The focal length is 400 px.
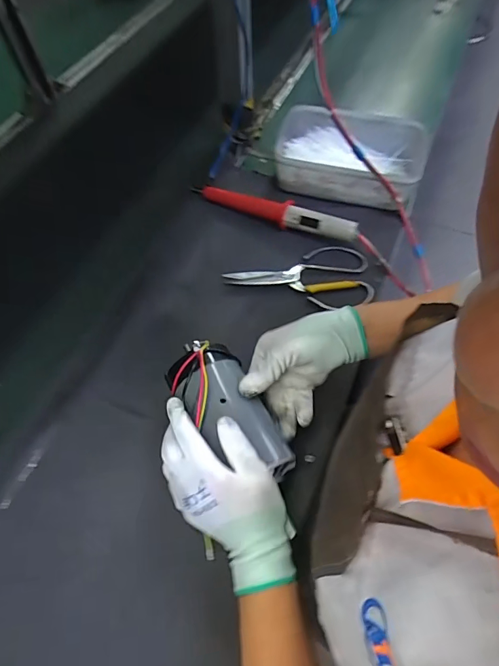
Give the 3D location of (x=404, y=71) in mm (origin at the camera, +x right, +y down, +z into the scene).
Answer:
(483, -817, 1255)

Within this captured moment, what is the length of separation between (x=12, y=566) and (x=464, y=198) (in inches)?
80.33

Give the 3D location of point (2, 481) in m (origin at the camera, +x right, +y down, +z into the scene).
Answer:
(-0.278, 0.167, 0.453)

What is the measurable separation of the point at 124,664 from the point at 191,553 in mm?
102

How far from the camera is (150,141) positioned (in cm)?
111.9

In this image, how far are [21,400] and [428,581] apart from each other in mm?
485

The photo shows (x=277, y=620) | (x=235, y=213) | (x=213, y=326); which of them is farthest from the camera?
(x=235, y=213)

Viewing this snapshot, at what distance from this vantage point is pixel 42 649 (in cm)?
36.7

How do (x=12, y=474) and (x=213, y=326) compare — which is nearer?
(x=12, y=474)

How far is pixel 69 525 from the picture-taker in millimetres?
420

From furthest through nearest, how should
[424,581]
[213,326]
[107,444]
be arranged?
[213,326] → [107,444] → [424,581]

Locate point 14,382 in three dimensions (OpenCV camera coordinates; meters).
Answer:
(-0.302, 0.064, 0.518)

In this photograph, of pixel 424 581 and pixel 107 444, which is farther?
pixel 107 444

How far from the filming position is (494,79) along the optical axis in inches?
63.96

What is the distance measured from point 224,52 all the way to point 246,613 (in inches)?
36.19

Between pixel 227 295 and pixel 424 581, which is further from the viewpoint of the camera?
pixel 227 295

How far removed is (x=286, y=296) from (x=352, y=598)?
396 millimetres

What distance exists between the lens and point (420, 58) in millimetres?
1286

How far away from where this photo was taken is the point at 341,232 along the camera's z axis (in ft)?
1.956

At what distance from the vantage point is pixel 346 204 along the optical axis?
0.661 m

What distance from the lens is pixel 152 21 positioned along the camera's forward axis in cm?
128.1

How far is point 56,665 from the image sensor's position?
1.181ft

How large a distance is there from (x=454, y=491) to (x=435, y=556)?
0.114ft
